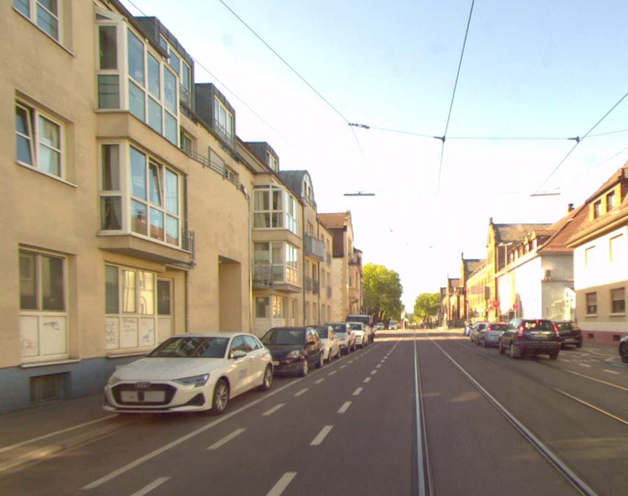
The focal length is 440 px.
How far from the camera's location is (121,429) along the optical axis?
7.71m

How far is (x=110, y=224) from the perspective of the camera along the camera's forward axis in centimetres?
1143

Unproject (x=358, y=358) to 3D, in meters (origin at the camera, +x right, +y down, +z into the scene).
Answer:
(2.12, 5.04, 19.62)

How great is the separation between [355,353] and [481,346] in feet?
24.7

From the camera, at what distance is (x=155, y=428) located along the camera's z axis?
7724 millimetres

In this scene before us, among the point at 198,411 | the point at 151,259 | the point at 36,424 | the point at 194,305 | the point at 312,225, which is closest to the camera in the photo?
the point at 198,411

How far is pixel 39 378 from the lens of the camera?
30.3 ft

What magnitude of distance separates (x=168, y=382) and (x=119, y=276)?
535cm

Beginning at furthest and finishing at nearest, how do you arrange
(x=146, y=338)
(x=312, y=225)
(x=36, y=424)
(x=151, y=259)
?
(x=312, y=225) → (x=146, y=338) → (x=151, y=259) → (x=36, y=424)

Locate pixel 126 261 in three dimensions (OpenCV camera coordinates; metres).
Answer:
(-4.34, 0.45, 11.99)

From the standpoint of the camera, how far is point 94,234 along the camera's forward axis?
11.2 m

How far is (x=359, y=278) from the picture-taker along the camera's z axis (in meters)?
48.4

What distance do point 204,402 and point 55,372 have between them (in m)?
3.86

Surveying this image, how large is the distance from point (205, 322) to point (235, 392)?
795 centimetres

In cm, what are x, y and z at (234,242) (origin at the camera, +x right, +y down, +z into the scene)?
(-288, -7, 1875)

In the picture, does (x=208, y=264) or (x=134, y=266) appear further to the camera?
(x=208, y=264)

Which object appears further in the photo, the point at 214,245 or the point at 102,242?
the point at 214,245

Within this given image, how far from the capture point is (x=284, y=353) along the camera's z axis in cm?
1260

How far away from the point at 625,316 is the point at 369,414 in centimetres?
1972

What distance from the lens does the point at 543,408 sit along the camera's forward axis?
7006 millimetres

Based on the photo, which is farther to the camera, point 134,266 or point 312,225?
point 312,225

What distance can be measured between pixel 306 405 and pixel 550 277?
33.9 meters

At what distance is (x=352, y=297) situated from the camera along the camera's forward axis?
1802 inches
